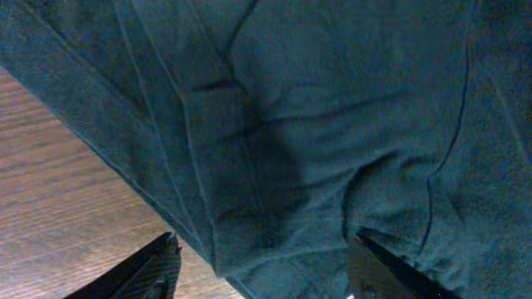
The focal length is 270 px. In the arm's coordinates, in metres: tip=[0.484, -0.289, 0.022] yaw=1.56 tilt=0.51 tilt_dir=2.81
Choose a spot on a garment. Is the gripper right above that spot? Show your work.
Garment: at (333, 124)
Where the gripper would land: (250, 224)
Offset right in the picture ≈ 0.043 m
Offset up in the picture ≈ 0.049 m
Picture right, in the arm's axes = (cos(yaw), sin(yaw)) = (cos(1.56), sin(1.56)) = (0.011, 1.000)
Picture up, in the arm's axes = (-sin(yaw), cos(yaw)) = (-1.000, 0.011)
Move = offset right × picture right + offset up × picture up = 0.043 × (0.011, 1.000) + 0.049 × (-1.000, 0.011) = (-0.049, 0.044) m
New position = tip + move = (0.484, -0.289) + (-0.049, 0.044) = (0.435, -0.245) m
Length of the move = √((-0.049)² + 0.044²) = 0.066 m
Lined up (within 0.02 m)? 0.066 ≥ 0.02, so no
